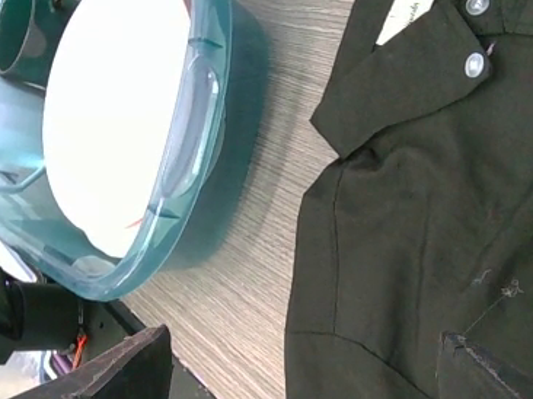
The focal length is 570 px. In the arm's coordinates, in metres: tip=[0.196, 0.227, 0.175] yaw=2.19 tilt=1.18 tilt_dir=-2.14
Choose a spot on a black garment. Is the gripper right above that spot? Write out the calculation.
Black garment: at (530, 328)
Spot straight below the gripper: (526, 352)
Offset right in the image ≈ 0.003 m
Offset up in the image ≈ 0.010 m
Image right, in the arm's axes = (cos(yaw), sin(yaw)) = (cos(2.19), sin(2.19)) = (-0.580, 0.814)
Image up, in the arm's axes = (-sin(yaw), cos(yaw)) = (-0.814, -0.580)
Move = offset right × image right + offset up × image up = 0.003 × (-0.580, 0.814) + 0.010 × (-0.814, -0.580) = (-0.010, -0.003) m
Goal = tip + move = (0.196, 0.227) + (-0.010, -0.003) = (0.186, 0.224) m
Distance to move = √((-0.010)² + (-0.003)²) = 0.010 m
Lined up (within 0.02 m)? 0.010 < 0.02, so yes
